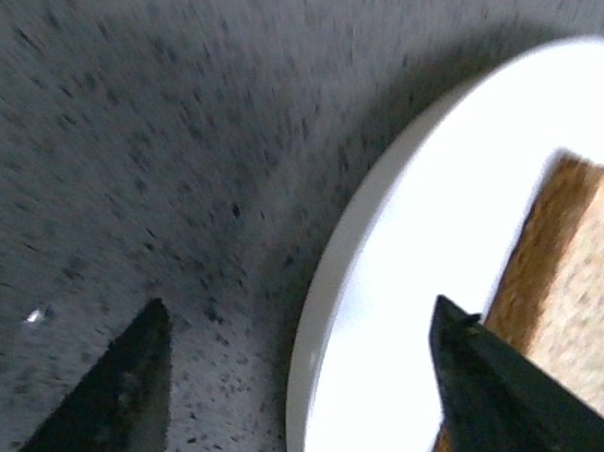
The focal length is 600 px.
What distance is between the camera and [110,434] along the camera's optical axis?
6.8cm

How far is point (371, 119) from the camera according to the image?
0.499 ft

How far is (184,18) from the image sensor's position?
0.118 metres

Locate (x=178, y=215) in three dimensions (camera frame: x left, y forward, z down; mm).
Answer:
(26, 124, -2)

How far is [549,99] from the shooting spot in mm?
181

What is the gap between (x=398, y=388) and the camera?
168mm

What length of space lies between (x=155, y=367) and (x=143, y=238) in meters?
0.042

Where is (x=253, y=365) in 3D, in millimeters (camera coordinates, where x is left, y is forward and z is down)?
(12, 140, 33)

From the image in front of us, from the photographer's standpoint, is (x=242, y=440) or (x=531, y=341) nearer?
(x=242, y=440)

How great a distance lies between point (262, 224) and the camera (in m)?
0.137

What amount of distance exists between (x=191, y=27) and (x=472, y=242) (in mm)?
101

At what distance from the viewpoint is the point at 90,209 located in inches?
4.41

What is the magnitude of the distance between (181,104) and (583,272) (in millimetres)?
121

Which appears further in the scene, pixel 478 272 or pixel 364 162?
pixel 478 272

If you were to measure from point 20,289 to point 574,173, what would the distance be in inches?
6.09

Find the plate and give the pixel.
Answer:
[386, 338]

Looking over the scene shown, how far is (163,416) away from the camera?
0.092 metres

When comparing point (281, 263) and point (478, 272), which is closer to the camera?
point (281, 263)
